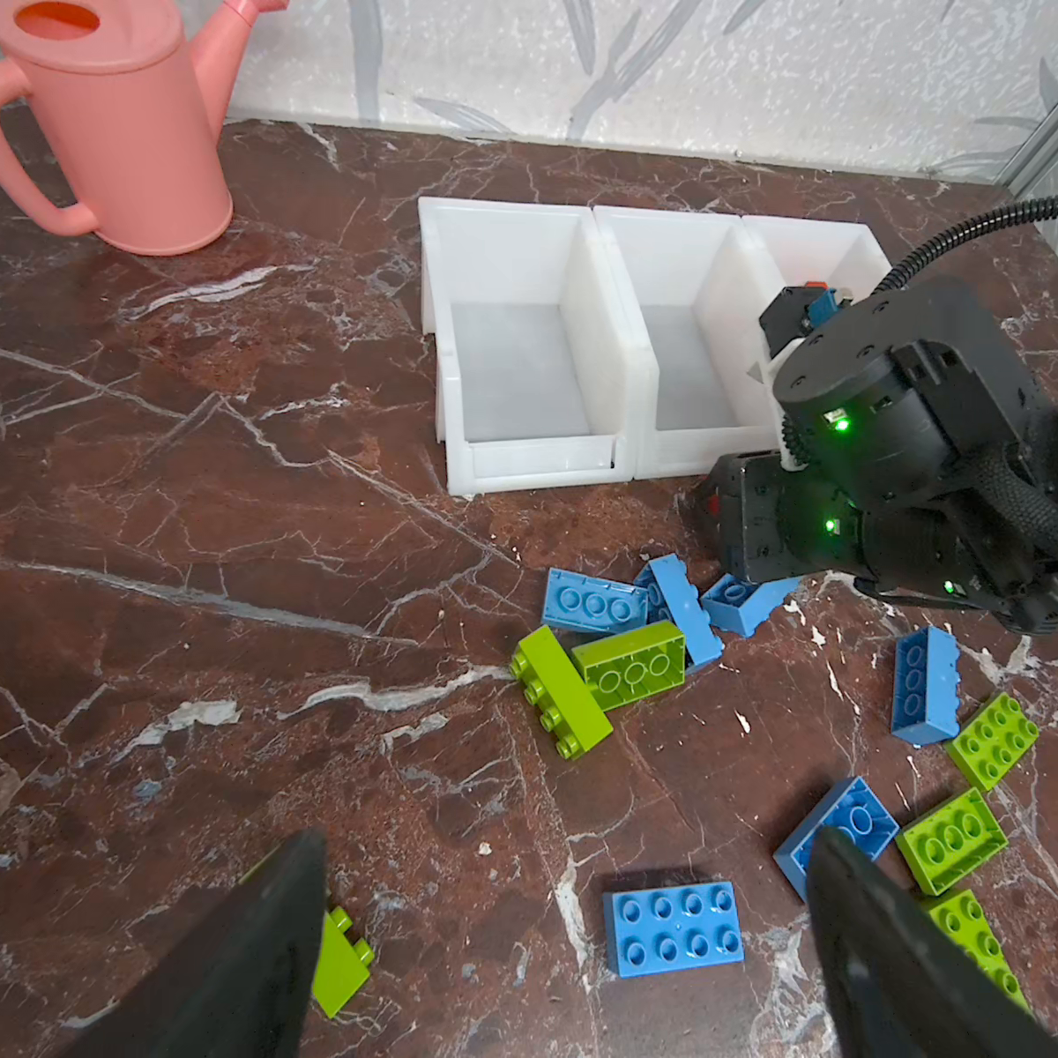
how far is the green lego at (x=554, y=689) from the studs-up blue lego at (x=671, y=927) in real life
(in cm) No need to be exact. Tell me briefly.
=> I get 12 cm.
